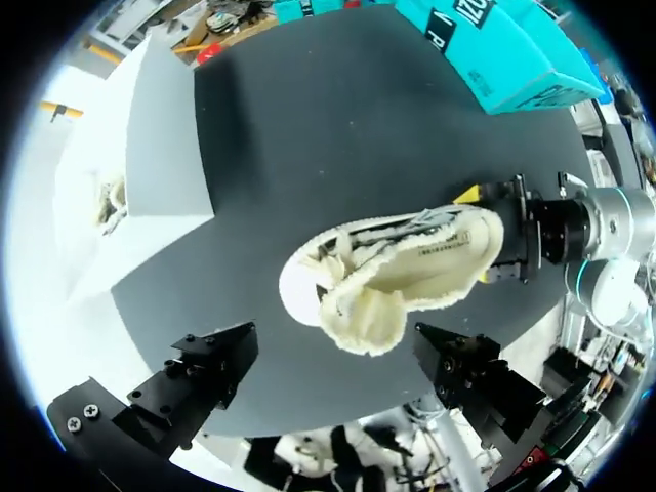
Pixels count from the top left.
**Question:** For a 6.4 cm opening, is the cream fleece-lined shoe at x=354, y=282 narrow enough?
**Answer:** No.

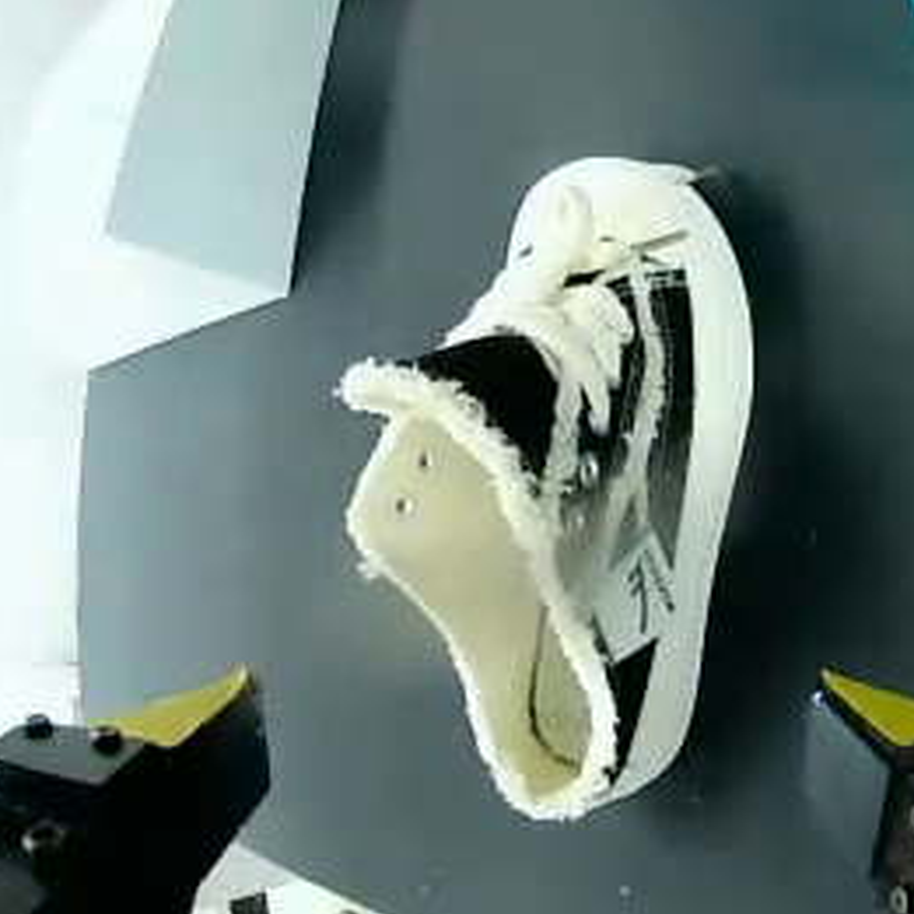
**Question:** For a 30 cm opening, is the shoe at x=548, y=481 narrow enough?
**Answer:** Yes.

